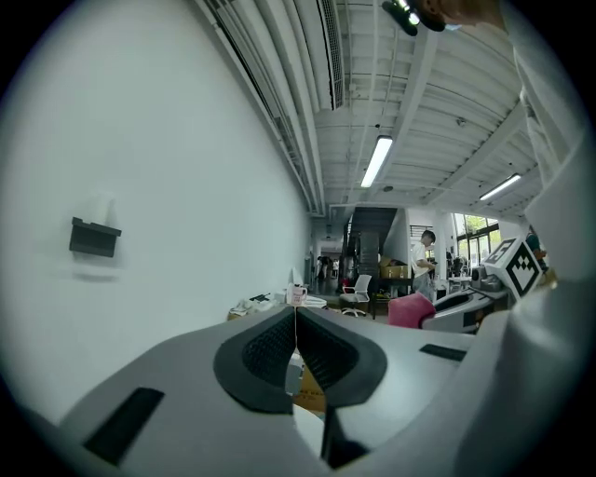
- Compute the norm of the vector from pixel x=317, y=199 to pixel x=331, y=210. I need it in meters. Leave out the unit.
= 0.993
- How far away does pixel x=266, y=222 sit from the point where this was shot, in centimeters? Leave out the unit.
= 142.8
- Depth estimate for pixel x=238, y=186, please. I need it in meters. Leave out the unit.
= 0.957
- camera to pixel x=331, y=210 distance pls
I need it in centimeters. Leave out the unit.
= 397.8
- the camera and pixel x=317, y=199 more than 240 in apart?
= no
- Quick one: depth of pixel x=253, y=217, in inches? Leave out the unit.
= 46.7
